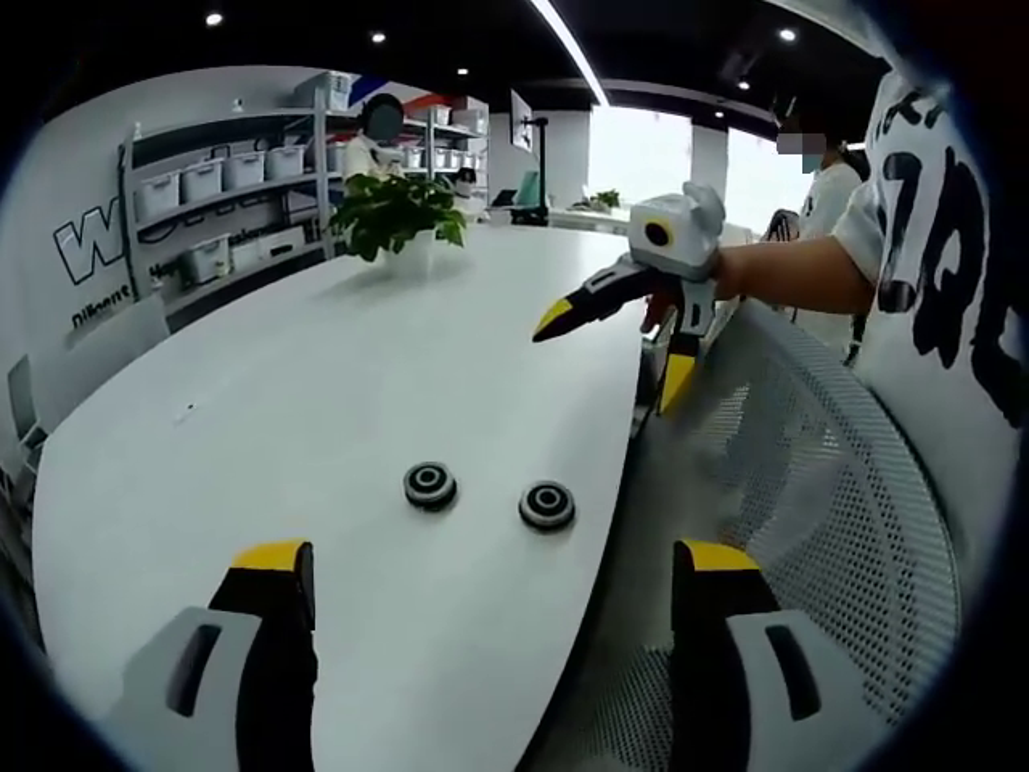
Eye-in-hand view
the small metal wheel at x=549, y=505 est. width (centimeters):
4
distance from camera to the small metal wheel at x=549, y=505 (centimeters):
25
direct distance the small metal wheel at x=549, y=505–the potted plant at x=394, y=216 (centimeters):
77
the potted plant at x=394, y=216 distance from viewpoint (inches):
29
